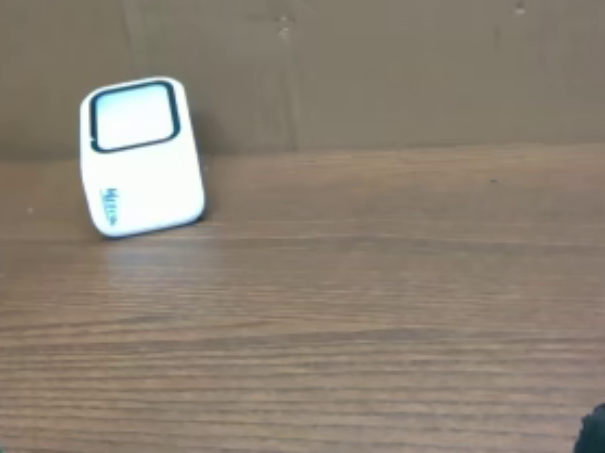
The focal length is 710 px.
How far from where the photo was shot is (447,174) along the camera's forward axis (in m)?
0.574

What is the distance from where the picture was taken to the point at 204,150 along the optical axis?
68.1cm

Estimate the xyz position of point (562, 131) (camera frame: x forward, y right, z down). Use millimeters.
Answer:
(593, 212, -79)

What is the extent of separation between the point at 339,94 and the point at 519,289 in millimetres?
261

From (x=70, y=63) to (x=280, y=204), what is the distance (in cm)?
27.4

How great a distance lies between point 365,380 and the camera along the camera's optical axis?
377mm

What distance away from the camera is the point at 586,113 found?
582 millimetres

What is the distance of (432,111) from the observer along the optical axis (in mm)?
610

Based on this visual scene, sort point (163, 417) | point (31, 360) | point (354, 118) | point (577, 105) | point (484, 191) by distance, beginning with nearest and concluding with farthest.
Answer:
point (163, 417) < point (31, 360) < point (484, 191) < point (577, 105) < point (354, 118)

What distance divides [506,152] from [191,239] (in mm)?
271

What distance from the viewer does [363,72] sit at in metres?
0.605

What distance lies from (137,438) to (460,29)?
0.401m

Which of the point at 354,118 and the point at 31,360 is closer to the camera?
the point at 31,360

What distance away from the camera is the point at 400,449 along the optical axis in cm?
33.6

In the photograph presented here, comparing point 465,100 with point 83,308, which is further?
point 465,100

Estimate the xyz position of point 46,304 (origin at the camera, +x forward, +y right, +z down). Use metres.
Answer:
(0.475, -0.176, 0.054)

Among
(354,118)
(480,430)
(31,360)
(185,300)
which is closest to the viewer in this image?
(480,430)

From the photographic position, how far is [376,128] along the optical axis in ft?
2.067

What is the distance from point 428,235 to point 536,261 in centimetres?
7.4

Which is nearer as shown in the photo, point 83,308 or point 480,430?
point 480,430

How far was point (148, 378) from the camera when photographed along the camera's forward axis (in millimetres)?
396

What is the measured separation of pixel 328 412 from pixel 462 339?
3.54 inches

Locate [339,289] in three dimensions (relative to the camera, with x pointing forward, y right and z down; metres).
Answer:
(0.453, 0.022, 0.039)
